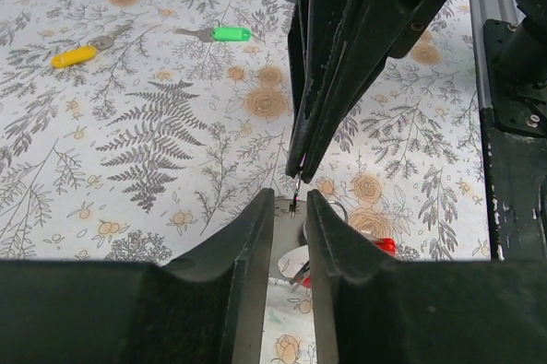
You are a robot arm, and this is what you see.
> Is the robot hand farther right than the green-tagged key at pixel x=222, y=34? Format: JSON
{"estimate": true}
> In what sideways direction, relative to this photo, does the yellow key at pixel x=83, y=53 have to be moved to line up with the gripper? Format: JSON
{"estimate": "right"}
